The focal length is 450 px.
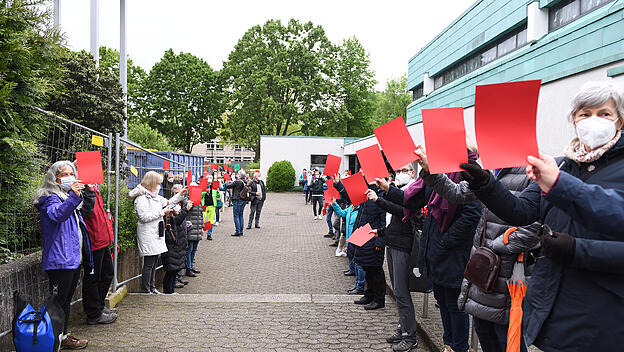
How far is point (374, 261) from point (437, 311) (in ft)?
3.36

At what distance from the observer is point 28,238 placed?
4965mm

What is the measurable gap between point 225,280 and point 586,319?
296 inches

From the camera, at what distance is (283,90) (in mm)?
48656

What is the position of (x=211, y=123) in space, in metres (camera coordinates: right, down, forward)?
(-11.61, -6.06, 52.09)

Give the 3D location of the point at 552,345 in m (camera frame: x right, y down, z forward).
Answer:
(1.06, 0.75, 1.99)

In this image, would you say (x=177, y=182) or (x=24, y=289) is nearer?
(x=24, y=289)

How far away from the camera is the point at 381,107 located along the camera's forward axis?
2832 inches

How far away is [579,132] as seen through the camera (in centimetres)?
192

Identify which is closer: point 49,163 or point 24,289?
point 24,289

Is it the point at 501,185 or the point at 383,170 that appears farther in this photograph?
the point at 383,170

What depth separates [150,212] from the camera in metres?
6.47

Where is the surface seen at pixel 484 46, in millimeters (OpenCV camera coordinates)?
(7506, -5635, 19625)

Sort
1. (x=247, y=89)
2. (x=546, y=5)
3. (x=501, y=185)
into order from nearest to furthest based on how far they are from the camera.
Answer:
(x=501, y=185) → (x=546, y=5) → (x=247, y=89)

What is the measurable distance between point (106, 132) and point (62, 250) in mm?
7661

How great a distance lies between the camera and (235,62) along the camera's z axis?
165ft

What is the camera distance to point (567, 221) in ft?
6.54

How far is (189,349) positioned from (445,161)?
349 centimetres

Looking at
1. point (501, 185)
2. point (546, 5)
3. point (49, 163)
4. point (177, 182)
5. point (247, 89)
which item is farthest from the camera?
point (247, 89)

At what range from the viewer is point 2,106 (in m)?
4.39

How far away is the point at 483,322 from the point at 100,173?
3.76 metres

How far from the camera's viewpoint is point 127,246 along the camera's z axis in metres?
6.79

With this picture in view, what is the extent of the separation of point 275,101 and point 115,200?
42.4 meters
